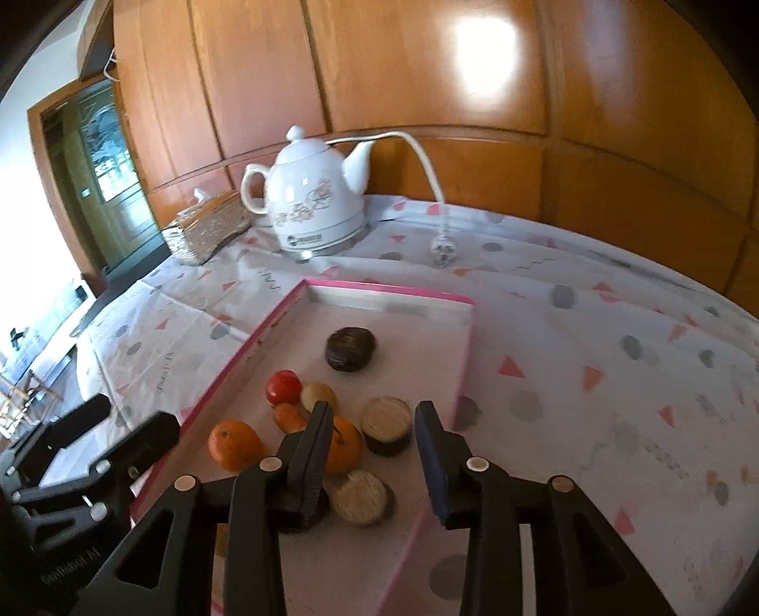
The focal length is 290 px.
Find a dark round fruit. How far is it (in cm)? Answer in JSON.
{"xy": [349, 351], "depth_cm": 23.3}
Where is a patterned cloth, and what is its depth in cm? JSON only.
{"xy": [612, 373], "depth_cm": 20.5}
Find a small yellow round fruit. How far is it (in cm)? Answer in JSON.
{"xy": [314, 392], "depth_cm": 21.7}
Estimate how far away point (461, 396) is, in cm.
21.3
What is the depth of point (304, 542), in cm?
14.6
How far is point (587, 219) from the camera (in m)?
0.322
